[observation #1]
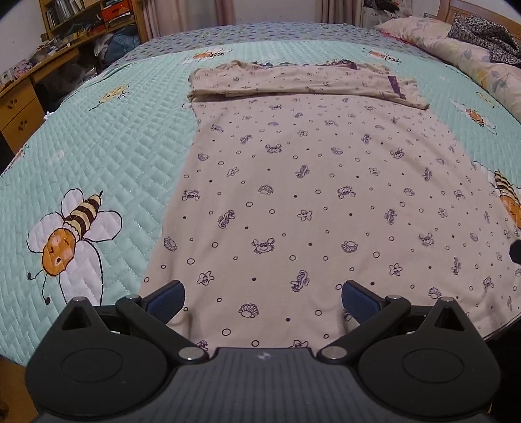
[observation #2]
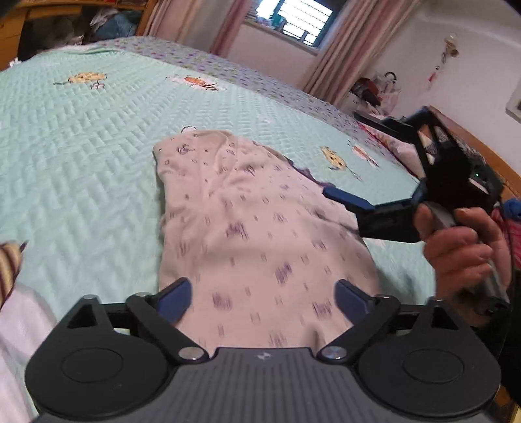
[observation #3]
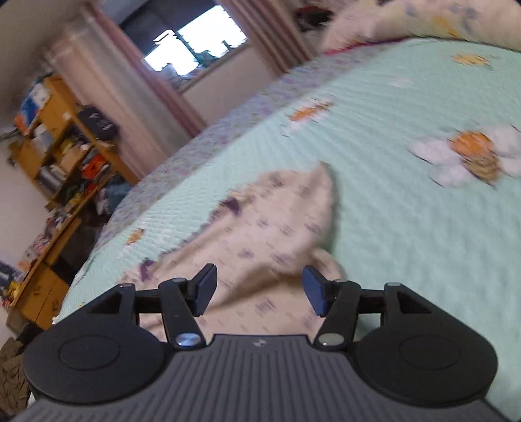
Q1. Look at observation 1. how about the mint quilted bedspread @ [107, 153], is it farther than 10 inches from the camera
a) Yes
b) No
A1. a

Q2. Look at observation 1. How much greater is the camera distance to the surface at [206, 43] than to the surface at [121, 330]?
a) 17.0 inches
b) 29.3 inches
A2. b

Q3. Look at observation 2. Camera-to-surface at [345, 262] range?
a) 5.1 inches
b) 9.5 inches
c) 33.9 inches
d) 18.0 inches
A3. b

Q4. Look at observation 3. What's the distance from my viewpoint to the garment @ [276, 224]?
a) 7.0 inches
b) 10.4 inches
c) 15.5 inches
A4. b

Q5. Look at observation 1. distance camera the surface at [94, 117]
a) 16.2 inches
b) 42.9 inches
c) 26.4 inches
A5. a

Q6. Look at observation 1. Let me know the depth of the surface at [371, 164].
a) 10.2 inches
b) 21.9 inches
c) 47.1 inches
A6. a

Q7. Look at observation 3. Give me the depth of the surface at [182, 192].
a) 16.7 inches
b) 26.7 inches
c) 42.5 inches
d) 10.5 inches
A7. b

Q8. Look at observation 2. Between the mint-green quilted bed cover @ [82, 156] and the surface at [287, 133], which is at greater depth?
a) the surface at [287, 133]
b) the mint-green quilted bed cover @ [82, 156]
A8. a

